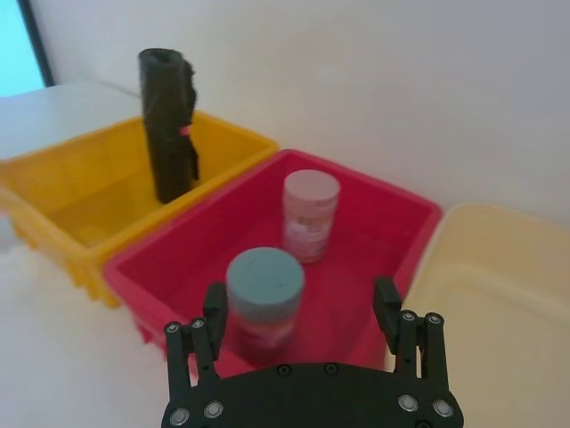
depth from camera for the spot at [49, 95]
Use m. 0.62
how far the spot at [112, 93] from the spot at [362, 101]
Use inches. 19
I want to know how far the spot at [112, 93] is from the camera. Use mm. 657
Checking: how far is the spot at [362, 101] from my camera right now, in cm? 41
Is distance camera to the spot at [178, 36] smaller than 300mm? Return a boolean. False
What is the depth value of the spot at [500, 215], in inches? 13
